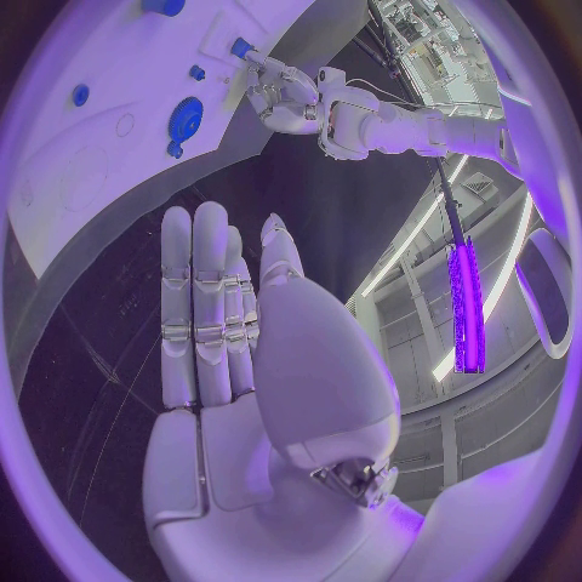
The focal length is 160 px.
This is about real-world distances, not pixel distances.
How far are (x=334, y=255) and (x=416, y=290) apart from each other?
1.833m

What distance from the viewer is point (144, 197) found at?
0.673 feet

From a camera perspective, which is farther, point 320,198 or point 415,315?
point 415,315

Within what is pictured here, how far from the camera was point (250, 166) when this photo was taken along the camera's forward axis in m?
0.866

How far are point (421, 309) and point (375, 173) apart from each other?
182.4 centimetres

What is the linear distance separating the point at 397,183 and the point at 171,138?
1.400 meters

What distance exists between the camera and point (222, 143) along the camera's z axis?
33.2 centimetres

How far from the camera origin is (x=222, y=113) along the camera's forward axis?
0.774ft

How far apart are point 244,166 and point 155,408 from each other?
3.599 feet

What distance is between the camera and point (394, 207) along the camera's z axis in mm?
1079

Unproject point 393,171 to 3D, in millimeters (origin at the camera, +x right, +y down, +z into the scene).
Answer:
(807, -712, 941)

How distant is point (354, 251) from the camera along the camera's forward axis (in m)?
1.239

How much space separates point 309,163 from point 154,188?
927 mm

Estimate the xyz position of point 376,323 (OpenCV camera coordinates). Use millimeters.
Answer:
(1537, 437, 2492)

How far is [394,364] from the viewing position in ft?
7.397

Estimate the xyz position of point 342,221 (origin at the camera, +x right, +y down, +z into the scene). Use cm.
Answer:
(41.7, -40.5, 110.9)

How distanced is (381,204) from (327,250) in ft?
1.701

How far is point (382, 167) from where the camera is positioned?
0.931m

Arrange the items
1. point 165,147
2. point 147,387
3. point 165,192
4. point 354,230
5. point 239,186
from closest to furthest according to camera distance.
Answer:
point 165,147
point 165,192
point 147,387
point 239,186
point 354,230

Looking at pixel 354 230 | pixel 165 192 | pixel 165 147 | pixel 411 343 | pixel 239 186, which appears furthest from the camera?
pixel 411 343

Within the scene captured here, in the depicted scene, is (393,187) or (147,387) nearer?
(147,387)

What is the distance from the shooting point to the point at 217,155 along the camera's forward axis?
35.8cm

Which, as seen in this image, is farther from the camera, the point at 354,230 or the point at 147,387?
the point at 354,230
